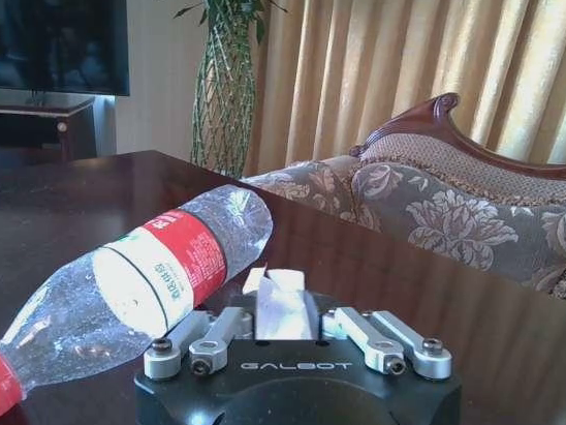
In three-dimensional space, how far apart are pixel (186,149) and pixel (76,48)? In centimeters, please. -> 101.4
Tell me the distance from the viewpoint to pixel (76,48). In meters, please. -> 2.000
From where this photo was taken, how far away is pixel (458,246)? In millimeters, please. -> 1231
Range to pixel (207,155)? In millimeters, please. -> 2127
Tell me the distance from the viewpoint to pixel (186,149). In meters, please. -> 2.864
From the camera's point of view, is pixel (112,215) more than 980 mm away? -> no
